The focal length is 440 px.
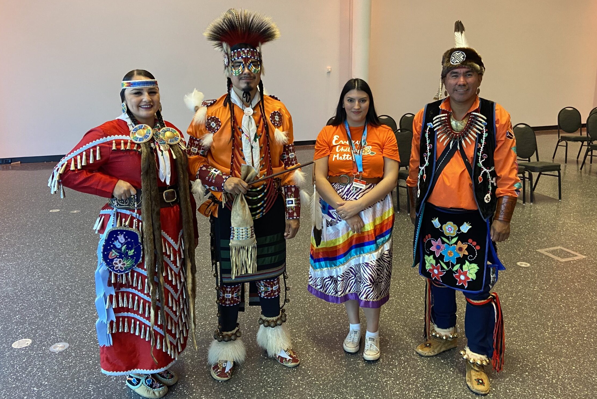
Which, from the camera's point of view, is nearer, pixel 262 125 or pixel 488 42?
pixel 262 125

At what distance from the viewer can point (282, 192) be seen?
6.83ft

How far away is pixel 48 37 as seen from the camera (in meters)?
7.41

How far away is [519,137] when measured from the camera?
5334mm

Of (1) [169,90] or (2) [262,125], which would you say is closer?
(2) [262,125]

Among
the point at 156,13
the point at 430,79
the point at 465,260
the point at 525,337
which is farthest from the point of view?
the point at 430,79

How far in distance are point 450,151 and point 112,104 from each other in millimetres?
7467

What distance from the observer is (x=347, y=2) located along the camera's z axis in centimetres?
889

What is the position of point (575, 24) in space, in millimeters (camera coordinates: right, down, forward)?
(6903, -4348, 10974)

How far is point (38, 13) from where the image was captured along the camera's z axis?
23.9ft

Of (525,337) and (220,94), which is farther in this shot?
(220,94)

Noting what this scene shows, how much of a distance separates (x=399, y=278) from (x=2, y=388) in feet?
7.81

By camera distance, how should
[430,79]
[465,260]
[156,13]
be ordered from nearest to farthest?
[465,260]
[156,13]
[430,79]

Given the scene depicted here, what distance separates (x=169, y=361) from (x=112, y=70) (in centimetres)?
709

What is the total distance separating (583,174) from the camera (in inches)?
259

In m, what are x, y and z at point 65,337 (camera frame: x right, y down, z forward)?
(-1.27, 0.75, 2.43)

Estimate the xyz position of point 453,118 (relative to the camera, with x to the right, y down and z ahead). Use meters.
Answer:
(0.66, -0.34, 1.88)

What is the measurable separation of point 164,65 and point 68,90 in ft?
5.52

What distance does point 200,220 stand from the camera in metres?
4.83

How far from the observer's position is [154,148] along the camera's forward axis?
1.78 meters

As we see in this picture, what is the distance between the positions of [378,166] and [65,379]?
1768 millimetres

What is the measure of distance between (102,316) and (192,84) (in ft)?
23.3

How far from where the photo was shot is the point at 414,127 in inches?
79.7
